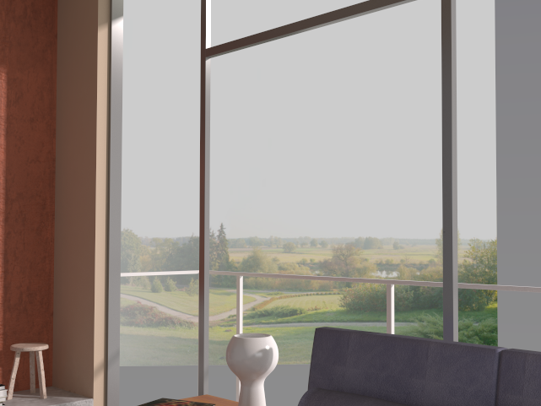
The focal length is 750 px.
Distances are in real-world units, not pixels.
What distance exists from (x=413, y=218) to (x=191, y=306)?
707 cm

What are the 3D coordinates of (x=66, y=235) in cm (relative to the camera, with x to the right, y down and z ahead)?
(-142, 23, 527)

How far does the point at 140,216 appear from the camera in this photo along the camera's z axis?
2182cm

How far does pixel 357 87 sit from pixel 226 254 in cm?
630

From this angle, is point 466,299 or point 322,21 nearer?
point 322,21

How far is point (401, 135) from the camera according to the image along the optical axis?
2230 centimetres

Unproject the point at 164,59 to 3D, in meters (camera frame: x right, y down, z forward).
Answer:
(-3.11, -4.20, 22.08)

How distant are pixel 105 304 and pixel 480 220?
740 inches

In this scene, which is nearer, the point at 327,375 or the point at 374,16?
the point at 327,375

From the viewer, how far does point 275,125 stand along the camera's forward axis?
22131 mm

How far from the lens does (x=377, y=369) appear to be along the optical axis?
2747 millimetres

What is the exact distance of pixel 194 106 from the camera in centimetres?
2205

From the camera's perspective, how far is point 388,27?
22.4 metres

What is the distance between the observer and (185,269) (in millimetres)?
21806

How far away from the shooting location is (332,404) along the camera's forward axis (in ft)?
8.69

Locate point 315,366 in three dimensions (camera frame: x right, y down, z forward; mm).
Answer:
(179, 654, 2979)

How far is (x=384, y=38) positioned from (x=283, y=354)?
9858 mm

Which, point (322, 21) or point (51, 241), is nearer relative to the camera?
point (322, 21)

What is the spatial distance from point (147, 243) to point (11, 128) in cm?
1675

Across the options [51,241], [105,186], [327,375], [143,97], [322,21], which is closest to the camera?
[327,375]

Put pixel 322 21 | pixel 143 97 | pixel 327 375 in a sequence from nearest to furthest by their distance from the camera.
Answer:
pixel 327 375 < pixel 322 21 < pixel 143 97

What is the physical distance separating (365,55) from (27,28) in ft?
58.8

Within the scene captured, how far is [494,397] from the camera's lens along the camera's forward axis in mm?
2389
